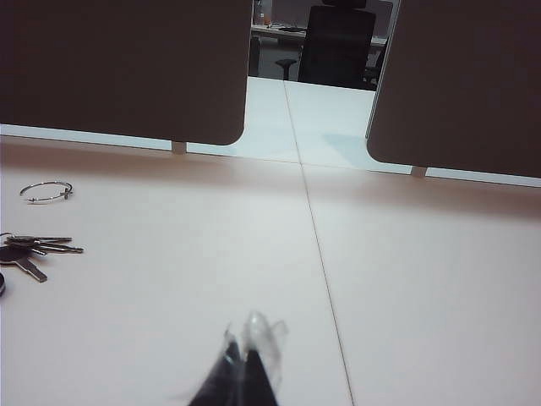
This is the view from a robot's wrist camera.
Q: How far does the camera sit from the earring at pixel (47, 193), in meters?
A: It's about 0.461 m away.
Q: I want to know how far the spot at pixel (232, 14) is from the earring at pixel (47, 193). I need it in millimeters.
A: Roughly 326 mm.
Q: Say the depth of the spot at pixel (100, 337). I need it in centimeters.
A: 28.8 cm.
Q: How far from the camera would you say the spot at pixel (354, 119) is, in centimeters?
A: About 93.3 cm from the camera.
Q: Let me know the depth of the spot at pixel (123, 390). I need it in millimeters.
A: About 252 mm from the camera.
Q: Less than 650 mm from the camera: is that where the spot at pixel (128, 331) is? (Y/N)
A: Y
